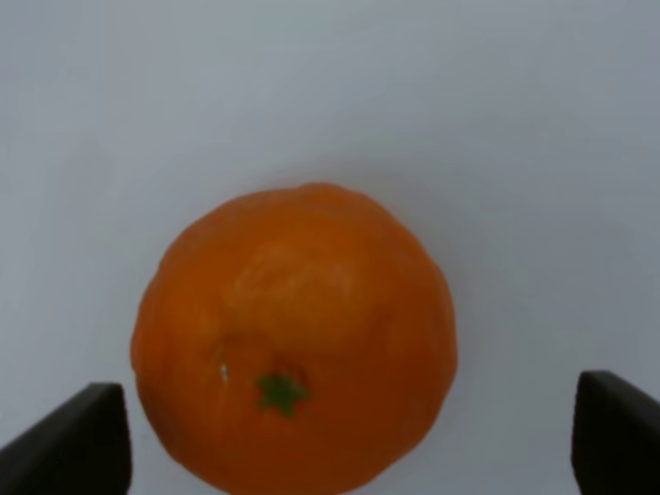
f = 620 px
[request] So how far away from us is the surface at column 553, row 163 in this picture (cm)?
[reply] From the viewpoint of this photo, the surface at column 553, row 163 is 16 cm away.
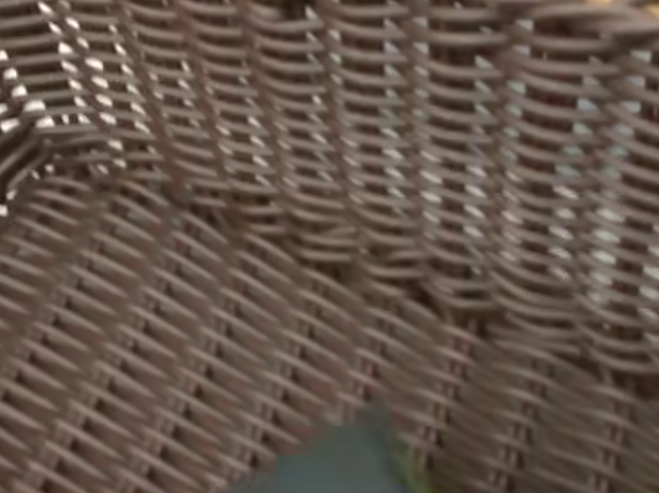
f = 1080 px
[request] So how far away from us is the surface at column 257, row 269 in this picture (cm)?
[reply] From the viewpoint of this photo, the surface at column 257, row 269 is 30 cm away.
